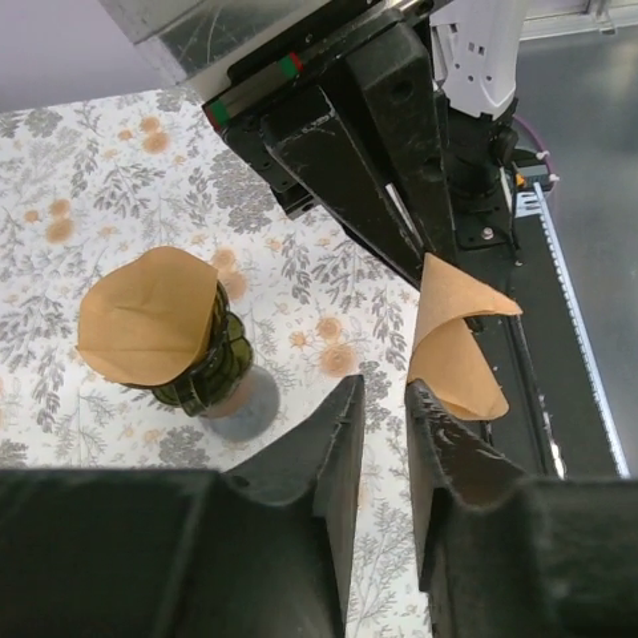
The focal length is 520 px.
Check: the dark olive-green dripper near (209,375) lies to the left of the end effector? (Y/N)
Y

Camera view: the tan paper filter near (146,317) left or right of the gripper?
left

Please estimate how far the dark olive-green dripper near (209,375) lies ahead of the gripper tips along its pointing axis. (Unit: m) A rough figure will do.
0.15

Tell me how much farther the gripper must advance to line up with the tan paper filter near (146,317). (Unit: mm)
191

